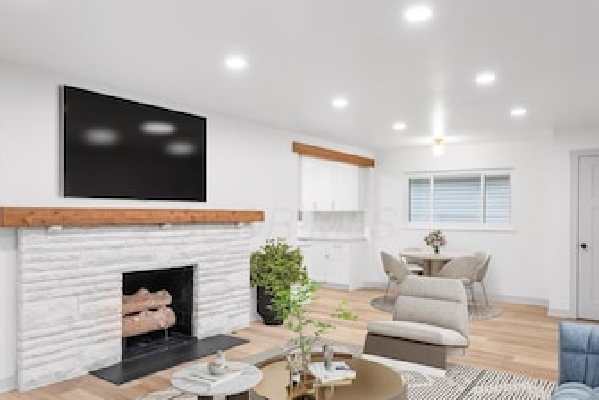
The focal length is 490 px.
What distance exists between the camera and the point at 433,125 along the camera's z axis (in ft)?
20.8

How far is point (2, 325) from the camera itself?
352cm

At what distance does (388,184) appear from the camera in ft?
28.1

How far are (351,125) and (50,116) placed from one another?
361 centimetres

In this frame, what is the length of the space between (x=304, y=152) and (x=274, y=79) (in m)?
2.73

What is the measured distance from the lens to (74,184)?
4011 mm

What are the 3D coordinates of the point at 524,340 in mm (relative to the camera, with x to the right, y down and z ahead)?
(2383, 1502, 5260)

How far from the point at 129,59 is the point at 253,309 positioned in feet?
10.9

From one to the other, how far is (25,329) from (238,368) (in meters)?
1.79

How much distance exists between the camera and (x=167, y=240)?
472 centimetres

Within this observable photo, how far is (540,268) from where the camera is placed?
718 cm

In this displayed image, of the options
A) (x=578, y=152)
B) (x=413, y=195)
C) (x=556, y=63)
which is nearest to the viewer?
(x=556, y=63)

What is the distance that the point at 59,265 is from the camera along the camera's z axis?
150 inches

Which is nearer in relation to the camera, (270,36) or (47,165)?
(270,36)

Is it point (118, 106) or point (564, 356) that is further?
point (118, 106)

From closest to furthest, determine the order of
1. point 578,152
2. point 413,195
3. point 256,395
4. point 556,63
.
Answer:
point 256,395, point 556,63, point 578,152, point 413,195

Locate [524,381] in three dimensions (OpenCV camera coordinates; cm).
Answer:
(179, 145, 393)

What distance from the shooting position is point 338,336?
524 centimetres

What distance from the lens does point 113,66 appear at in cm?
378

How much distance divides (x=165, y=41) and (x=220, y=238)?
255cm

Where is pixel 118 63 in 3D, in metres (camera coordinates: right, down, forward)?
(-1.36, -1.02, 3.69)

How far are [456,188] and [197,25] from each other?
6.04m

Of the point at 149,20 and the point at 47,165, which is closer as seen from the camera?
the point at 149,20
